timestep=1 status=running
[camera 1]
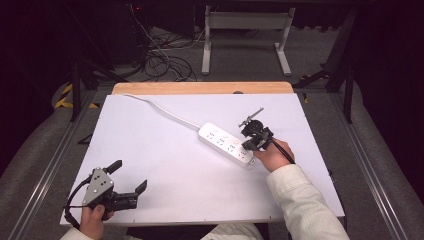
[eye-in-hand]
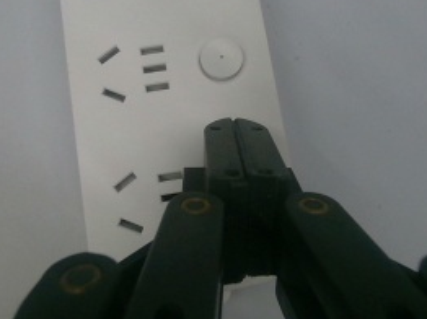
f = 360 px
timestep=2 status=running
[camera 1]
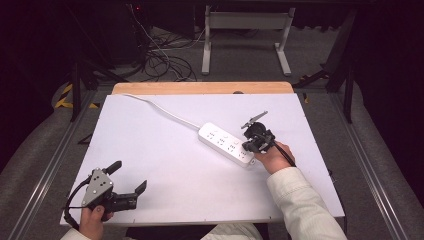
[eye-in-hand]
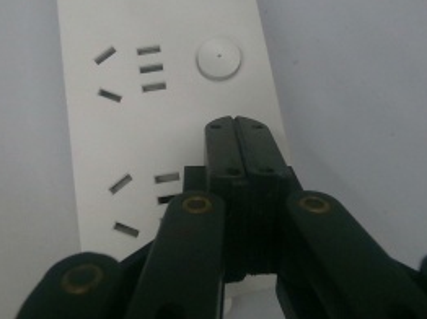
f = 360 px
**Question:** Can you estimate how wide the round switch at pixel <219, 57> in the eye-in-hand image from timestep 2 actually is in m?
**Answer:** Approx. 0.013 m

